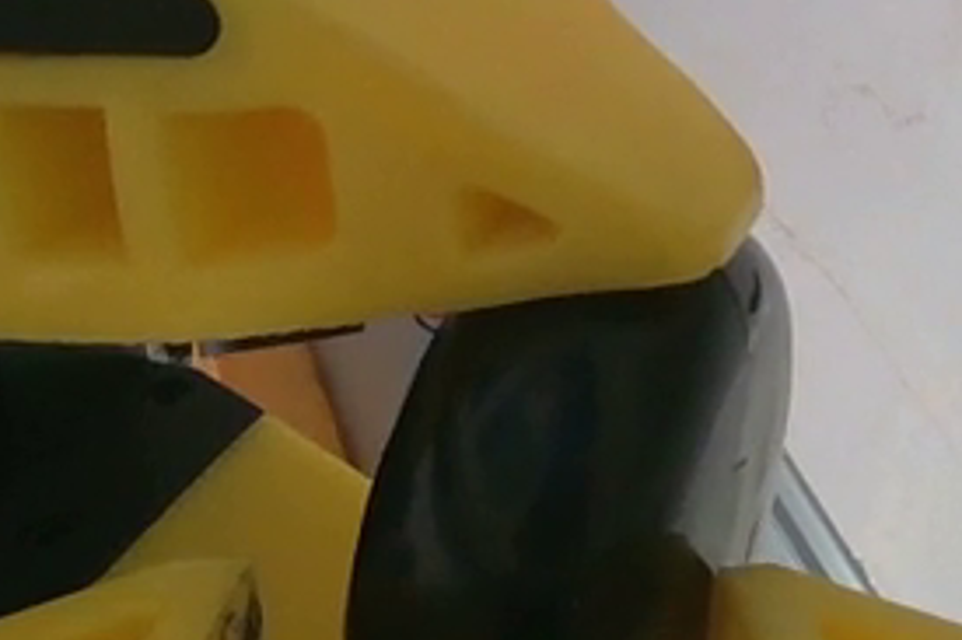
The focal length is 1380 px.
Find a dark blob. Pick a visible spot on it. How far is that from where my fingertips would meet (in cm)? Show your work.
Where the fingertips would meet: pixel (485, 620), depth ≈ 9.4 cm
Dark blob: pixel (585, 452), depth ≈ 8.0 cm
Ahead = object depth - fingertip depth = 8.0 - 9.4 = -1.4 cm
Right of the fingertips ≈ 0.6 cm
Down from the fingertips ≈ -1.5 cm
Straight-line distance = sqrt(ahead^2 + right^2 + down^2) = sqrt((-1.4)^2 + 0.6^2 + (-1.5)^2) = 2.1 cm
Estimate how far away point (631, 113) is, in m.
0.087
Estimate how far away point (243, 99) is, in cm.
8.1
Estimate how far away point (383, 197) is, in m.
0.082
